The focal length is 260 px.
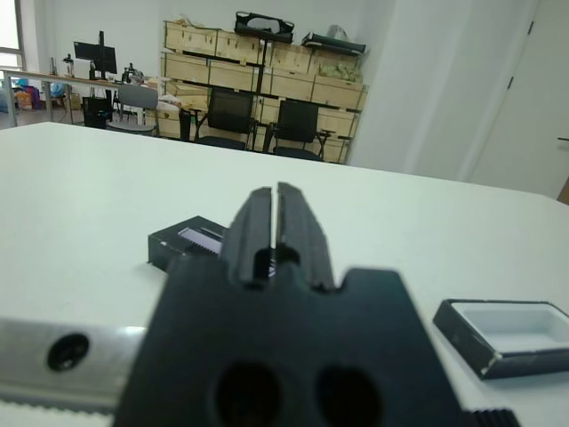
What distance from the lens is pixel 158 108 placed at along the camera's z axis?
217.7 cm

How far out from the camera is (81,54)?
238.5cm

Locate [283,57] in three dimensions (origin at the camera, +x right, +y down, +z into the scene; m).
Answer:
(0.107, -1.433, 2.373)

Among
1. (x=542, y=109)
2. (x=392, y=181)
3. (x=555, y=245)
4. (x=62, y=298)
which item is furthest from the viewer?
(x=542, y=109)

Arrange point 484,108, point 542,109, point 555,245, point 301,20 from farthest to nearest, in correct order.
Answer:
point 301,20
point 484,108
point 542,109
point 555,245

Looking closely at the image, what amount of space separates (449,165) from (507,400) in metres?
2.68

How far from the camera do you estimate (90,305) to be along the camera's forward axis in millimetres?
163

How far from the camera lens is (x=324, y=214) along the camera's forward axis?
367 mm

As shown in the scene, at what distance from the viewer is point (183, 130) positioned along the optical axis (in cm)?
207.2

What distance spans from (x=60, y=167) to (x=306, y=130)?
2.20 meters

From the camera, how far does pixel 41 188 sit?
1.006 feet

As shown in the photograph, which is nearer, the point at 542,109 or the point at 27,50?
the point at 542,109

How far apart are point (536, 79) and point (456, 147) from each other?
676 mm

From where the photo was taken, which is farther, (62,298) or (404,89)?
(404,89)

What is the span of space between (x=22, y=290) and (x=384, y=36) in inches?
107.39

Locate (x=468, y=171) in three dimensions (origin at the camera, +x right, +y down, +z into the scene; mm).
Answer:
(1751, -391, 2310)

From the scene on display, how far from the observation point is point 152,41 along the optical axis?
2686 mm

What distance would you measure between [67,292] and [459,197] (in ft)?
2.32

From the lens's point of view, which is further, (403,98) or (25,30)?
(25,30)

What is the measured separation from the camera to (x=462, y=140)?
224.0 centimetres

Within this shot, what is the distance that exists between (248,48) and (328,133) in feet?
3.47

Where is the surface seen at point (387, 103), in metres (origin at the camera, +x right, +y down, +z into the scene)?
(1.010, -0.975, 2.283)

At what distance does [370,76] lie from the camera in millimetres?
2297
